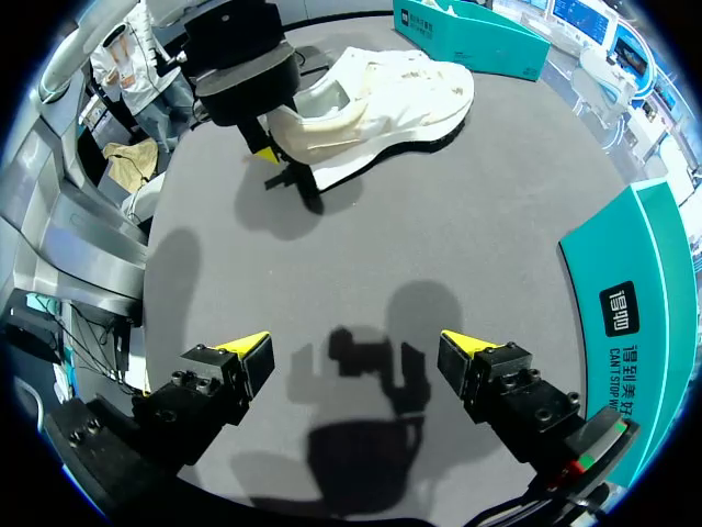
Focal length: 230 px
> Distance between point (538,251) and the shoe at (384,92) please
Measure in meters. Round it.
Around 0.26 meters
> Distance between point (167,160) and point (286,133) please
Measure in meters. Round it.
Around 1.55 meters
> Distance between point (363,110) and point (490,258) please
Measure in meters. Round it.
Around 0.21 meters
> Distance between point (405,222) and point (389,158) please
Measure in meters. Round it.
Around 0.09 meters
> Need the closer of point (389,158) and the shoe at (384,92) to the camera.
The shoe at (384,92)
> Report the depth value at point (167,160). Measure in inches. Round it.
Around 42 inches
